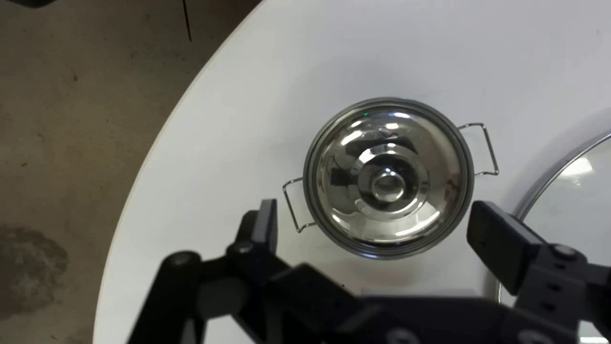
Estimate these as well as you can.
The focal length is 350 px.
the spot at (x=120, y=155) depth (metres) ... 1.076
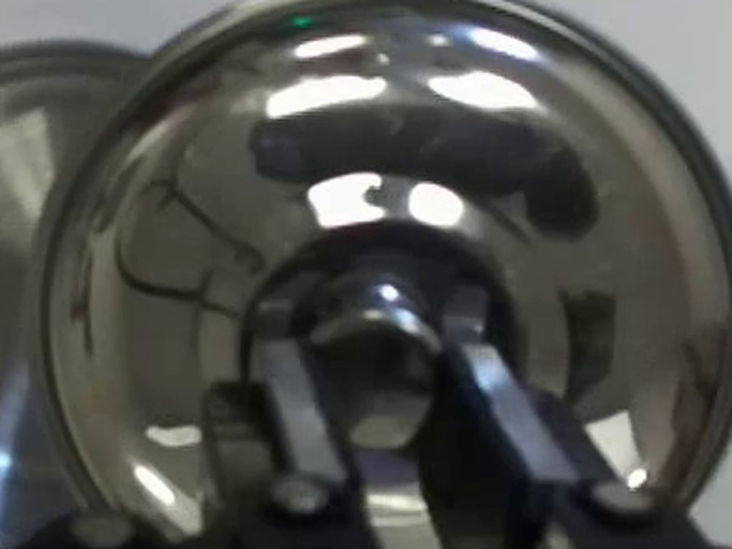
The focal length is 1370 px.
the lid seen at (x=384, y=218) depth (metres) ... 0.184
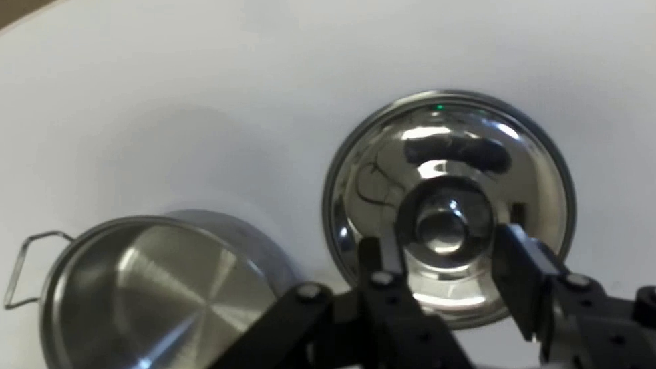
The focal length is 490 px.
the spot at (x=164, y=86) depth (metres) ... 0.205
